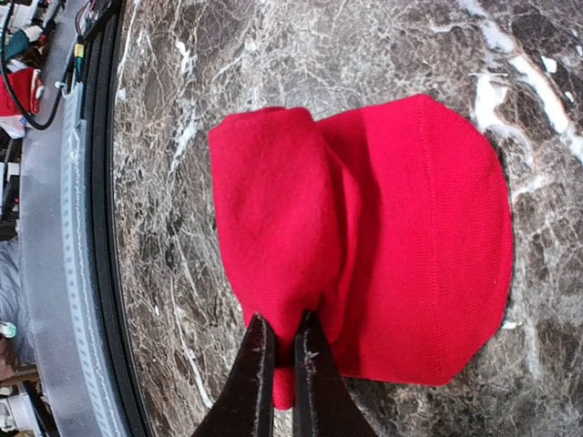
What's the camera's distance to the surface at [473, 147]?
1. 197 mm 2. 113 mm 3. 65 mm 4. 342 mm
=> 3
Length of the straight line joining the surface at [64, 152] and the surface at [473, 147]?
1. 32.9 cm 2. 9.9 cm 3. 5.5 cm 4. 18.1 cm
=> 1
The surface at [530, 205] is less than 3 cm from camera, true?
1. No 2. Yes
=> 1
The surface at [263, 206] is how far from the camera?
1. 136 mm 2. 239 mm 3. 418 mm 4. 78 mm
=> 4
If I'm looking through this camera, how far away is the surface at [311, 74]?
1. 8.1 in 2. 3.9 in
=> 2
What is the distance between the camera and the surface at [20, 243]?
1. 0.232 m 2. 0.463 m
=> 2
